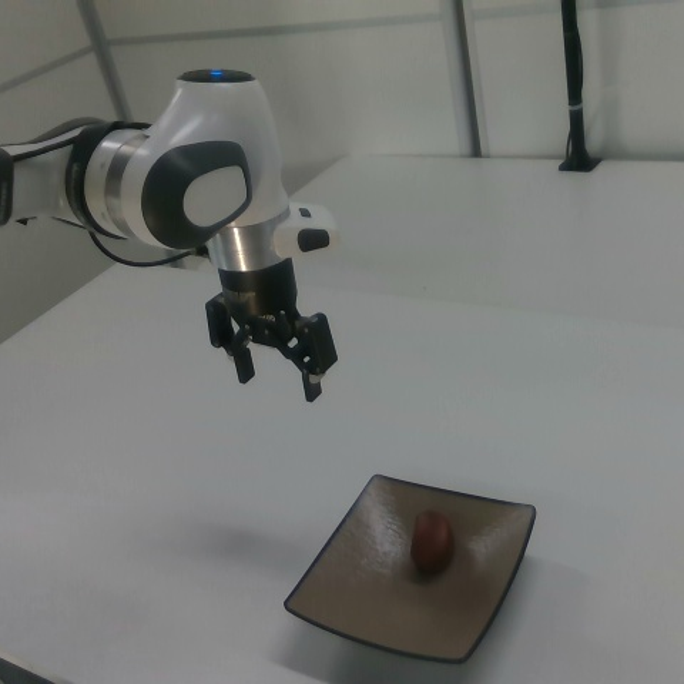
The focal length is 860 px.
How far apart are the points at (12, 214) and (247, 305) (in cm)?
23.3
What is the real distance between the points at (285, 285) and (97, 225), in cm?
19.0
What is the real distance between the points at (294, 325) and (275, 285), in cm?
5.0
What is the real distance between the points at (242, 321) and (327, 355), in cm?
9.7
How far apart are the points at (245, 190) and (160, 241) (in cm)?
8.9
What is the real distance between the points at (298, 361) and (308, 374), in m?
0.017
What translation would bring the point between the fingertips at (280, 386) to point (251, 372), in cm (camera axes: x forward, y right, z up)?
2.1, -3.5, 1.5
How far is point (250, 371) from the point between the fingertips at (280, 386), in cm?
4.4
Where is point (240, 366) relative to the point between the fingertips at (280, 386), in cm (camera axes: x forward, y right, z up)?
0.1, -4.4, 2.2
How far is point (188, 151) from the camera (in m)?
0.720
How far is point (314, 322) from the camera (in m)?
0.873
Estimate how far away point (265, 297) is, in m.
0.858
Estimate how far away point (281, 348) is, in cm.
89.9
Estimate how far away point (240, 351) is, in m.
0.957
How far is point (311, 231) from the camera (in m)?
0.841
